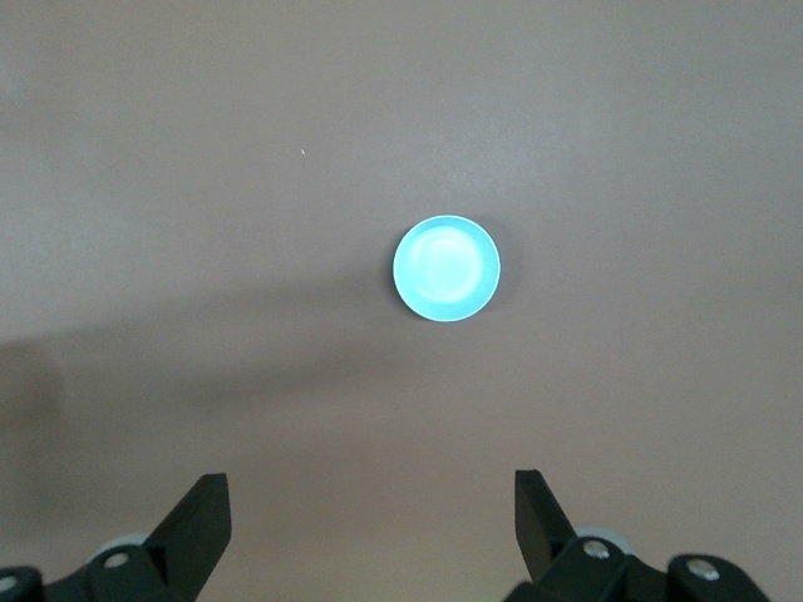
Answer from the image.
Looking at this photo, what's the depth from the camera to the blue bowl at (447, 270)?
57.4 centimeters
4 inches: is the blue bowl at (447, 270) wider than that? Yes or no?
Yes
